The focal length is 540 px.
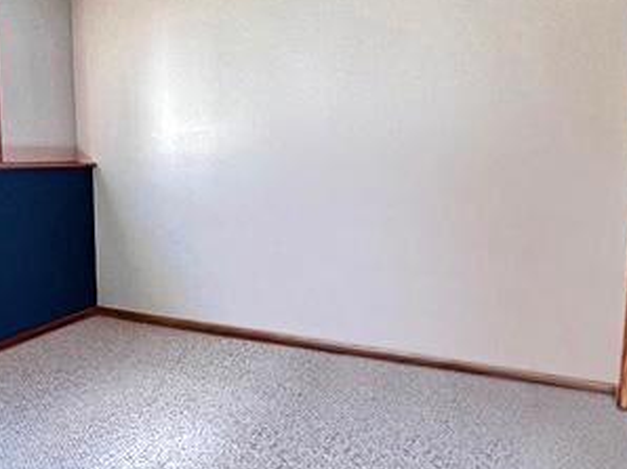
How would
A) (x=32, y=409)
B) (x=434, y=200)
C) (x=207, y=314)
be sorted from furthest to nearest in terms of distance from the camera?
1. (x=207, y=314)
2. (x=434, y=200)
3. (x=32, y=409)

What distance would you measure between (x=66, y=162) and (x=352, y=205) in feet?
6.43

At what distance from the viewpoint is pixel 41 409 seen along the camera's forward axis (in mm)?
2385

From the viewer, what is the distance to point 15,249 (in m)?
3.13

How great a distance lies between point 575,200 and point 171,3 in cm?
256

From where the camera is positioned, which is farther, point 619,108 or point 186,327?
point 186,327

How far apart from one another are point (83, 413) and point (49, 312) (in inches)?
51.2

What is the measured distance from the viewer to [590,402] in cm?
273

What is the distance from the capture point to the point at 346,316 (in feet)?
10.5

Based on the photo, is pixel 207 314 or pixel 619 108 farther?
pixel 207 314

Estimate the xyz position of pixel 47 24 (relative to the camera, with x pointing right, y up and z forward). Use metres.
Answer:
(-1.79, 1.40, 3.34)

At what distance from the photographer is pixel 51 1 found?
3.36m

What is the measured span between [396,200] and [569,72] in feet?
3.28

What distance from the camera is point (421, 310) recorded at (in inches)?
120

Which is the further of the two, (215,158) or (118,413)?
(215,158)

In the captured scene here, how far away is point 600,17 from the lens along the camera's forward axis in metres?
2.58

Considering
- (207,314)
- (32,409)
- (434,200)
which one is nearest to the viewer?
(32,409)

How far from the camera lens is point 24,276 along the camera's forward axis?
10.5ft

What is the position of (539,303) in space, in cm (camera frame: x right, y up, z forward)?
(110, -34, 286)

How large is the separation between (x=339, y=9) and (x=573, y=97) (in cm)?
125

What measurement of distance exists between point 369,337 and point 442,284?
1.73ft

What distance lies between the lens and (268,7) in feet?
10.1

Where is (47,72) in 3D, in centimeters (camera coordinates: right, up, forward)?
(-179, 109, 336)
